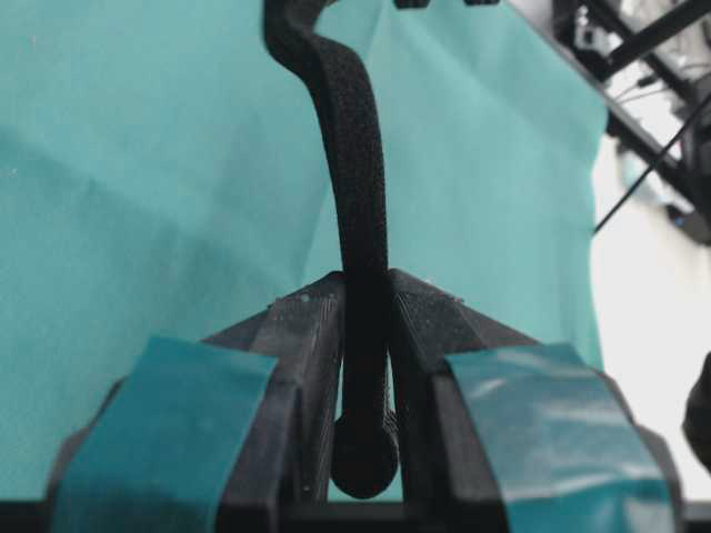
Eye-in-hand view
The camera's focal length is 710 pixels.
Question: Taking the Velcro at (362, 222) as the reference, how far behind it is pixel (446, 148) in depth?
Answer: 42.2 cm

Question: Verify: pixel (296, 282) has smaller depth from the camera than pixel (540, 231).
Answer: Yes

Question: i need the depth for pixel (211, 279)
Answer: 37.5 cm

